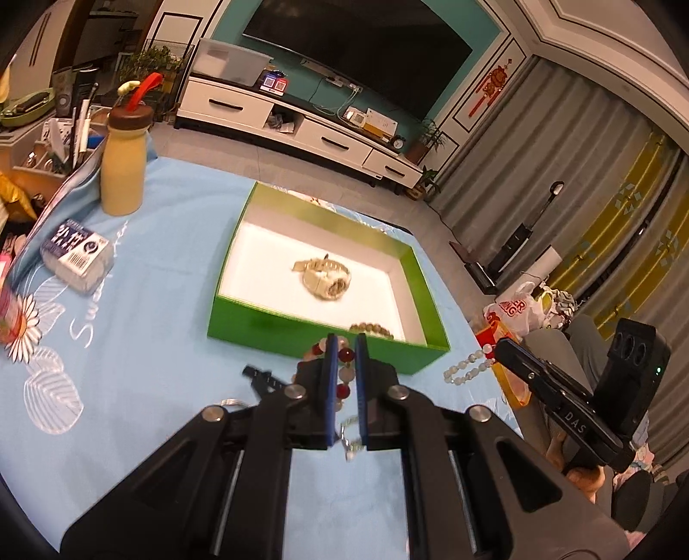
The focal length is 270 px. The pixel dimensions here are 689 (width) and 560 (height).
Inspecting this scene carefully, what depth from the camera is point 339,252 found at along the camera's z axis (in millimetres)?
434

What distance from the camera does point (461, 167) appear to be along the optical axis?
2490mm

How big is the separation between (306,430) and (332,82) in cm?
218.3

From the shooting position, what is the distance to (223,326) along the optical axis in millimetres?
221

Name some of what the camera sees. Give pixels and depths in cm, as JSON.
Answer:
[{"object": "table", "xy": [150, 276], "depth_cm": 23.5}]

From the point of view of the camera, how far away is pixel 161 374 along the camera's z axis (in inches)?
7.15

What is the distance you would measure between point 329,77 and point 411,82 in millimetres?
680

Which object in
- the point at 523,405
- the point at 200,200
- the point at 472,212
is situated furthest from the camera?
the point at 472,212

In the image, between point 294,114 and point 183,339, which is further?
point 294,114

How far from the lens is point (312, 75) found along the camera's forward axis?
1.57 meters

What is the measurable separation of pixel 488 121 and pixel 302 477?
307.3 centimetres

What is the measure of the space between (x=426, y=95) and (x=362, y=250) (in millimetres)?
2168

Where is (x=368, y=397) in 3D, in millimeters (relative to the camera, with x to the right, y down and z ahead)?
(8, 40, 79)

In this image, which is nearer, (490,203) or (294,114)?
(294,114)

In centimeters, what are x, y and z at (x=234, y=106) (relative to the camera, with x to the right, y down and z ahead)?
(-69.3, -104.6, 131.4)

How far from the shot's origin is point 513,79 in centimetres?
177.6

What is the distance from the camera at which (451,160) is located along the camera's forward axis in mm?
2516

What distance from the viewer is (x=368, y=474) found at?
0.21 m
